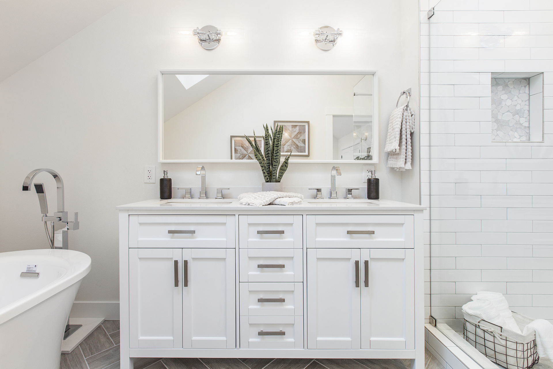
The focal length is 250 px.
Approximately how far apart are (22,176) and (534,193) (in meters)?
3.11

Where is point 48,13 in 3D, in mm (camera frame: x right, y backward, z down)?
(-1523, -1656, -1144)

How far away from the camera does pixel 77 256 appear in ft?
4.64

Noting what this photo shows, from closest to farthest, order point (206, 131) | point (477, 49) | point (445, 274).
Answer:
point (477, 49) → point (445, 274) → point (206, 131)

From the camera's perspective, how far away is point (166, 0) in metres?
1.83

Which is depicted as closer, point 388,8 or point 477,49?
point 477,49

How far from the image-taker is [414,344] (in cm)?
130

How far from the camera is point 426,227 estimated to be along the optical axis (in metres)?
1.63

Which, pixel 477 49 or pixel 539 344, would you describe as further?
pixel 477 49

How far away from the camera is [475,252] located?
4.40 feet

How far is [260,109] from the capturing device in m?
1.83

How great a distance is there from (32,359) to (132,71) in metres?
1.76

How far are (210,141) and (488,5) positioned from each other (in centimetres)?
172

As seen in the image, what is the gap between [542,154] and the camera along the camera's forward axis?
1.01 meters

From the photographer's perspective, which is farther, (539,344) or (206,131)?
(206,131)

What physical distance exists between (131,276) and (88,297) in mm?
926

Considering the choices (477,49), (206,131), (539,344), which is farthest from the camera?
(206,131)

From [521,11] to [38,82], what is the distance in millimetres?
2912

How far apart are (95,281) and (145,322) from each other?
87 cm

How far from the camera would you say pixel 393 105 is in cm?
184

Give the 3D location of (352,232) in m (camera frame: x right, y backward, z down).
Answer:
(0.40, -1.30, 0.25)

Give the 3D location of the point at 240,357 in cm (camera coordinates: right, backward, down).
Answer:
(-19, -133, 93)

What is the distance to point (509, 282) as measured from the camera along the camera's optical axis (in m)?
1.17
